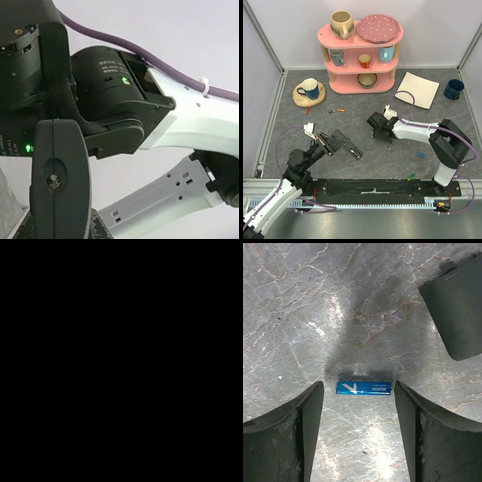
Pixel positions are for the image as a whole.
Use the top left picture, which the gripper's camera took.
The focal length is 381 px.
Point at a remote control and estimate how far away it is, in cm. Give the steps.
Position in the image: (60, 196)
Edge pixels: (34, 238), (87, 238)
Span in pixels = 87 - 34 = 53 px
Physical span ~ 1.2 cm
Distance = focal length * physical span / span in pixels = 381 * 1.2 / 53 = 8.6 cm
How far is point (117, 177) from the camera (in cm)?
86.3
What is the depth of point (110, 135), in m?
0.273
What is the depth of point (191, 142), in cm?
35.5
